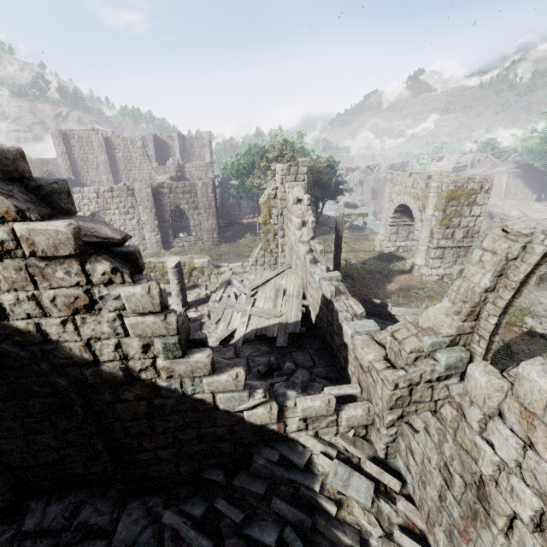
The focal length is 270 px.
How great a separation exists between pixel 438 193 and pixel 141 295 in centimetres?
1692

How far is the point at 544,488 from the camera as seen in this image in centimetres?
251

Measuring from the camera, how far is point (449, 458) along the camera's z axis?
3.70 m

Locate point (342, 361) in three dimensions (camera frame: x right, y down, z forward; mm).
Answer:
(1924, 2474, 7648)

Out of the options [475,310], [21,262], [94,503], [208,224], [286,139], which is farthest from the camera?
[286,139]

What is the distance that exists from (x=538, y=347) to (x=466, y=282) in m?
9.21

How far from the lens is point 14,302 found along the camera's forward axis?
3.35 metres

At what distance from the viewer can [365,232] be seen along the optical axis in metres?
30.8

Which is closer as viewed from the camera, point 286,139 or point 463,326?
point 463,326

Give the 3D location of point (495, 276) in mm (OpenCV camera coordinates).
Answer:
(3421, 46, 4219)

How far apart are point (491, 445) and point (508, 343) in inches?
395

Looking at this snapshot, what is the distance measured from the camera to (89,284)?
11.3 feet

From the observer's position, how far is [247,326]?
10.0m

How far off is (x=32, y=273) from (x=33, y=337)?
922 mm

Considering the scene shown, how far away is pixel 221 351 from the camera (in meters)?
9.08

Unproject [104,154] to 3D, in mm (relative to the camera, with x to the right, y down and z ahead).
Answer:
(-23415, -16538, 37938)

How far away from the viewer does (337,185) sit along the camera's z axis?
33906 millimetres

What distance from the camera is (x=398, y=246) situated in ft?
71.5

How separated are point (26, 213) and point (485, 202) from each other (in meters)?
19.3

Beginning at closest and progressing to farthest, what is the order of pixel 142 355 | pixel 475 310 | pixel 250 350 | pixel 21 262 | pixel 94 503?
1. pixel 21 262
2. pixel 142 355
3. pixel 475 310
4. pixel 94 503
5. pixel 250 350

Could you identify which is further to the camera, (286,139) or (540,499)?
(286,139)

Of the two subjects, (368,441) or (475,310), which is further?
(368,441)

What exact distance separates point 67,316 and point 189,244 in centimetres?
2266
